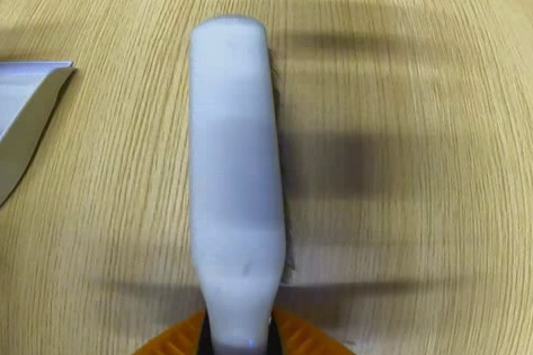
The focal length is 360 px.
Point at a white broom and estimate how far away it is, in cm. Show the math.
Location: (236, 159)
Endpoints: (199, 283), (282, 278)
Size in pixels = sqrt((282 - 199)^2 + (283 - 278)^2) = 83 px
Actual size: about 2.6 cm
Depth = focal length * actual size / size in pixels = 360 * 2.6 / 83 = 11.3 cm
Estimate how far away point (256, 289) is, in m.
0.105
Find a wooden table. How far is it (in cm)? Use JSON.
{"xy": [461, 136], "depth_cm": 15.4}
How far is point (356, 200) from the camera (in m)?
0.154
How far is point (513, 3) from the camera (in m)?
0.175
